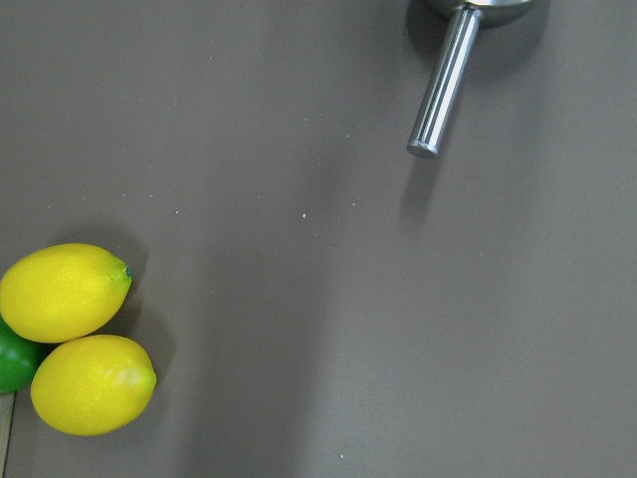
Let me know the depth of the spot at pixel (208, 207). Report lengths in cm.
34.8
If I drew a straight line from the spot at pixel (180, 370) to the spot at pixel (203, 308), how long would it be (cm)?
5.1
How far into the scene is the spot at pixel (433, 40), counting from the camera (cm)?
32.9
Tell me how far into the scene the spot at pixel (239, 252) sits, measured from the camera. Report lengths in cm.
34.5
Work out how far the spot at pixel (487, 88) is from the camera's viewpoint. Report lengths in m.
0.324
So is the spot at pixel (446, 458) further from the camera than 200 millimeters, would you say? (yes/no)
Yes.
